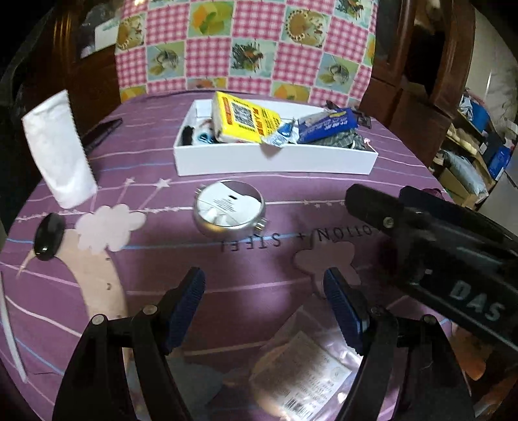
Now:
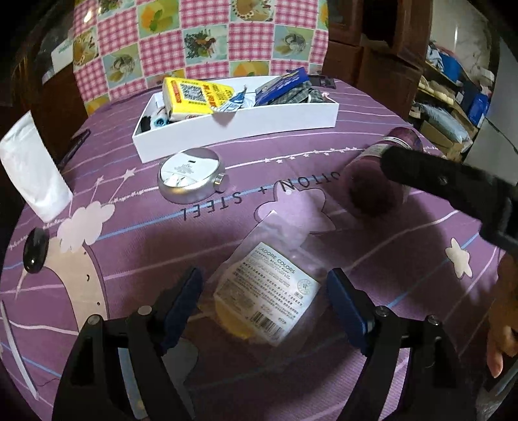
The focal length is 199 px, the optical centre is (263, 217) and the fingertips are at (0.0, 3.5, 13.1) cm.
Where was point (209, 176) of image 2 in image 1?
[250, 220]
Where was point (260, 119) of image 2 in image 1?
[304, 157]
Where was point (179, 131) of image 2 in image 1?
[223, 153]
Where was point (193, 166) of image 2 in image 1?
[235, 204]
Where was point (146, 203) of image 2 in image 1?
[180, 223]
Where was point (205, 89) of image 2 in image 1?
[254, 113]
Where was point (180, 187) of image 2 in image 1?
[219, 226]
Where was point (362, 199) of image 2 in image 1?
[390, 261]
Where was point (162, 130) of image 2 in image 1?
[206, 148]
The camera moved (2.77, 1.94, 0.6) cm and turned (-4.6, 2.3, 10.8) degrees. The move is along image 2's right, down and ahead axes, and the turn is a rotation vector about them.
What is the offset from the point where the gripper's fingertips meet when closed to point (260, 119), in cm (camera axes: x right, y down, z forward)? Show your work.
In image 1: (304, 157)
Lens distortion: too large to triangulate
Depth ≈ 21.5 cm
Right of the camera ≈ -0.3 cm
Down from the camera ≈ -11.5 cm
Offset = (right, down, depth) - fingertips = (-0.3, -11.5, 21.5) - (0.0, 3.5, 13.1) = (-0.3, -15.0, 8.4) cm
Between the fingers? no
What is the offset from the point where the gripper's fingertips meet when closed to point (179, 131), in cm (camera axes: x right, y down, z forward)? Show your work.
In image 1: (223, 153)
Lens distortion: too large to triangulate
Depth ≈ 18.9 cm
Right of the camera ≈ -9.2 cm
Down from the camera ≈ -9.3 cm
Offset = (right, down, depth) - fingertips = (-9.2, -9.3, 18.9) - (0.0, 3.5, 13.1) = (-9.2, -12.8, 5.8) cm
Between the fingers? no
